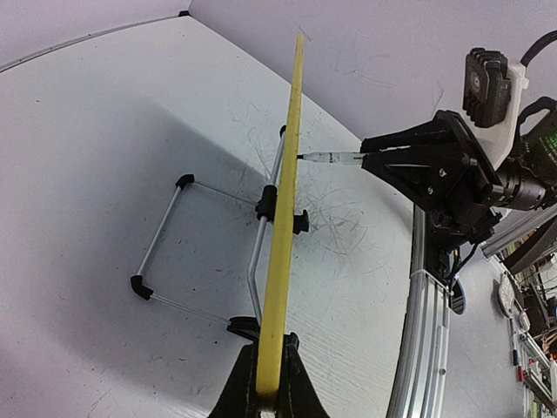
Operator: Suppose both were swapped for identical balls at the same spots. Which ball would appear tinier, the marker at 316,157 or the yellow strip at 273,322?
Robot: the marker
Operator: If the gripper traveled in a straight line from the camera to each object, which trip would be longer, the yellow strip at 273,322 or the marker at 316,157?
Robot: the marker
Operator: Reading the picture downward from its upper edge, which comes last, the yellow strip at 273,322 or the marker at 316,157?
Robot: the yellow strip
